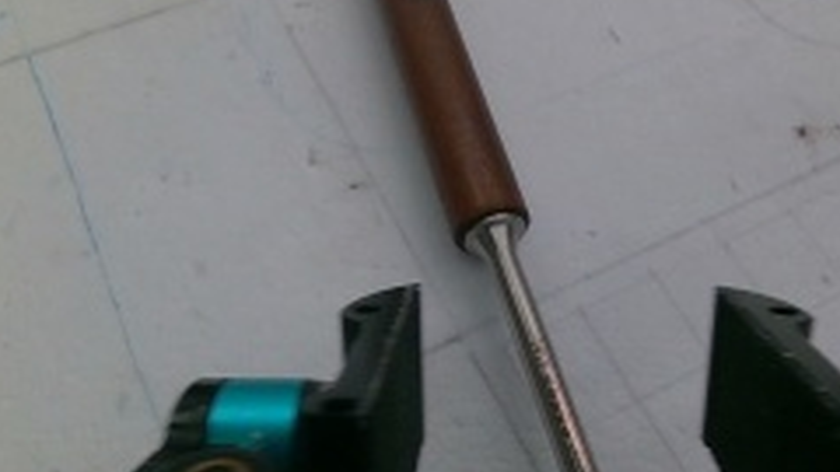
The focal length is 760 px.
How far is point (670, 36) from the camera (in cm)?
21.1
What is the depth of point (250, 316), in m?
0.17
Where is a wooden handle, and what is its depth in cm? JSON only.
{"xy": [481, 197], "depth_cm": 16.0}
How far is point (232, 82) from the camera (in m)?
0.20
